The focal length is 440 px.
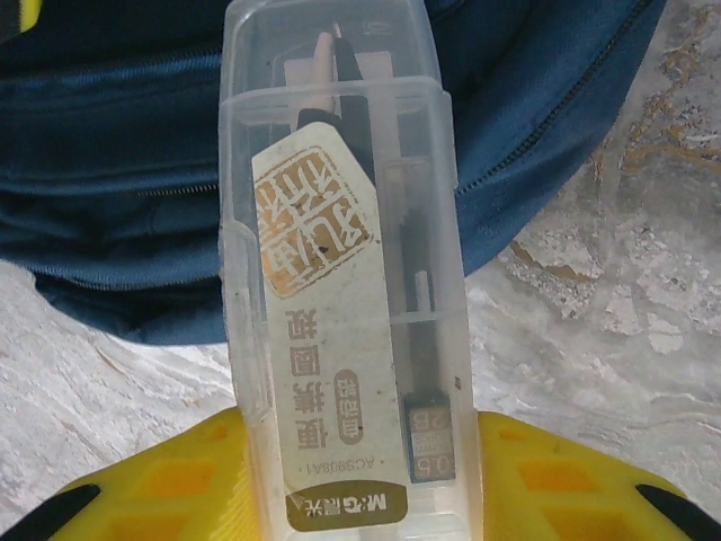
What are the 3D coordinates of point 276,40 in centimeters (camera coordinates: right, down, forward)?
(-1.8, -4.7, 9.0)

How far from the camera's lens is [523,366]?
19.1 centimetres

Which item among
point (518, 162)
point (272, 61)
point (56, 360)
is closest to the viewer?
point (272, 61)

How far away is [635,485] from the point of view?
62mm

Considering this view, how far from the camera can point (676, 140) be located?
0.545ft

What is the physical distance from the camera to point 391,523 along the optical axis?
7.6 centimetres

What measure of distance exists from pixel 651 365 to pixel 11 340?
360mm

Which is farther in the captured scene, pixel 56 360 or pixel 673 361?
pixel 56 360

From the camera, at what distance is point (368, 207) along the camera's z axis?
0.267 feet

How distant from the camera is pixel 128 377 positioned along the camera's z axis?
0.842 ft

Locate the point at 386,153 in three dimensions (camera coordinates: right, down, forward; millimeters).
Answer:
(5, -22, 84)

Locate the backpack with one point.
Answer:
[114,169]

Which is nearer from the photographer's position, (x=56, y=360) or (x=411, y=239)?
(x=411, y=239)

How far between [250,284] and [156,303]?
0.120m

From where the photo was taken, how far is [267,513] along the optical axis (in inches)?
2.74

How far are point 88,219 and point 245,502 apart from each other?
0.534ft

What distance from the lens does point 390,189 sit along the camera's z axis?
0.083m

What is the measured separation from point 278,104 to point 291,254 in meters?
0.030

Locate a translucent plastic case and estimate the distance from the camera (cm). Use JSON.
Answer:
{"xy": [339, 283], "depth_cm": 8.0}
